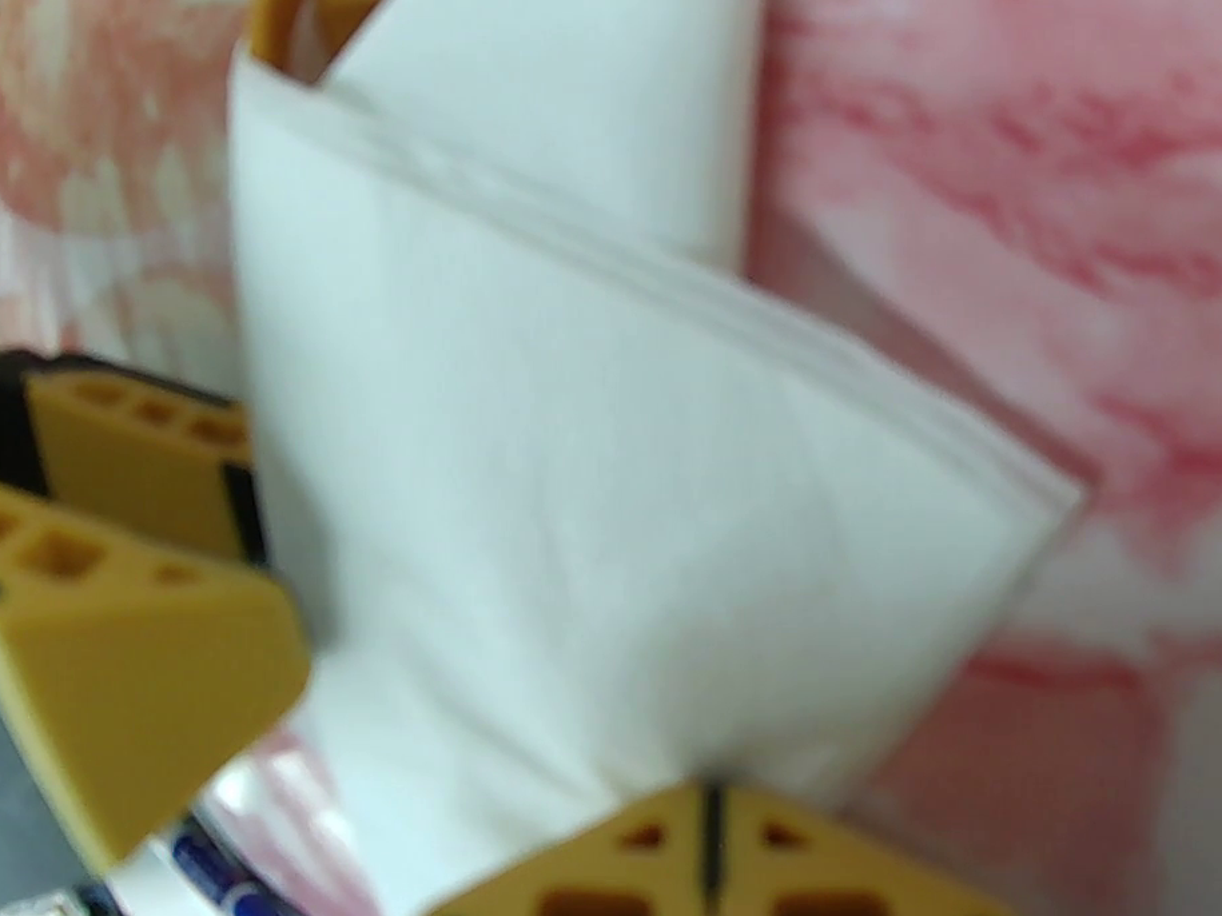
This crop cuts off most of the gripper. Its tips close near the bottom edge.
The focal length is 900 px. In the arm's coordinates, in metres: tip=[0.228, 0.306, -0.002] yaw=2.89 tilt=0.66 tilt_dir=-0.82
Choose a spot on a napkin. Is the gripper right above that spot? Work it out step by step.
Napkin: pixel (606, 528)
Where the gripper would land: (754, 830)
Error right in the image ≈ -0.007 m
Error up in the image ≈ 0.039 m
Image right, in the arm's axes = (cos(yaw), sin(yaw)) = (cos(2.89), sin(2.89)) = (-0.969, 0.249)
Image up, in the arm's axes = (-sin(yaw), cos(yaw)) = (-0.249, -0.969)
Move = error right × image right + error up × image up = -0.007 × (-0.969, 0.249) + 0.039 × (-0.249, -0.969) = (-0.003, -0.040) m
New position = tip + move = (0.228, 0.306) + (-0.003, -0.040) = (0.225, 0.266) m
Distance to move = √((-0.003)² + (-0.040)²) = 0.040 m
Lined up (within 0.02 m)? 0.040 ≥ 0.02, so no
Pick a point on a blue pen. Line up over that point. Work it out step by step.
Blue pen: pixel (203, 864)
Where the gripper would land: (754, 830)
Error right in the image ≈ -0.209 m
Error up in the image ≈ -0.120 m
Image right, in the arm's axes = (cos(yaw), sin(yaw)) = (cos(2.89), sin(2.89)) = (-0.969, 0.249)
Image up, in the arm's axes = (-sin(yaw), cos(yaw)) = (-0.249, -0.969)
Move = error right × image right + error up × image up = -0.209 × (-0.969, 0.249) + (-0.120) × (-0.249, -0.969) = (0.232, 0.064) m
New position = tip + move = (0.228, 0.306) + (0.232, 0.064) = (0.460, 0.370) m
Distance to move = √(0.232² + 0.064²) = 0.241 m
Lined up already (within 0.02 m)? 0.241 ≥ 0.02, so no
